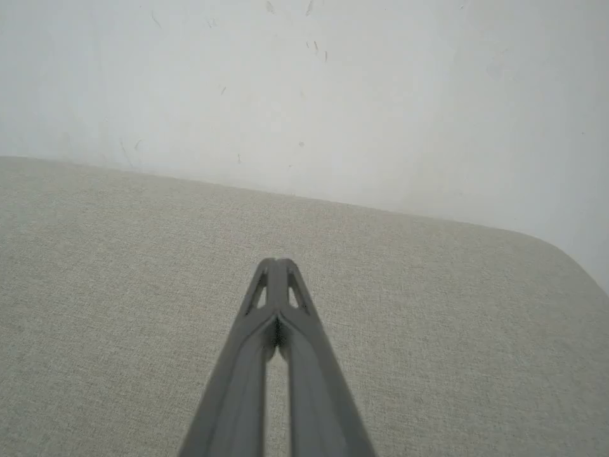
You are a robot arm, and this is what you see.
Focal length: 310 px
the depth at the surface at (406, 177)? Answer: 61.0 cm
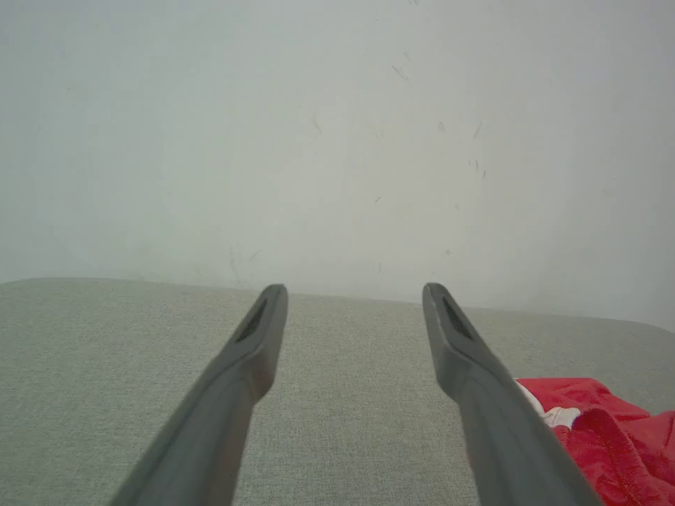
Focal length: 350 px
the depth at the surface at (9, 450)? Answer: 23.5 cm
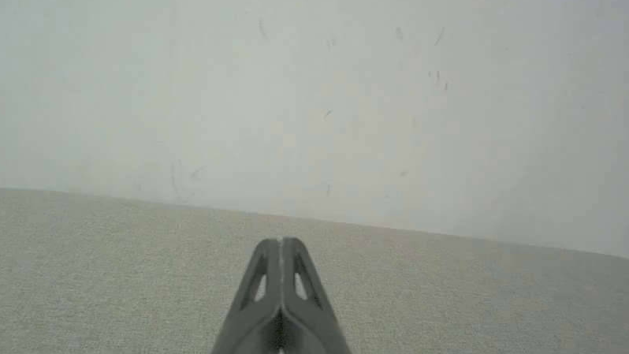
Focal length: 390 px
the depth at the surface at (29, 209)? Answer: 42.4 cm
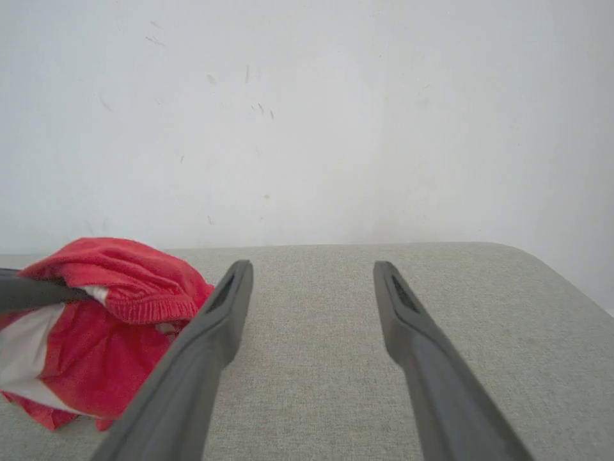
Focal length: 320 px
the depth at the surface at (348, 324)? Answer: 31.9 cm
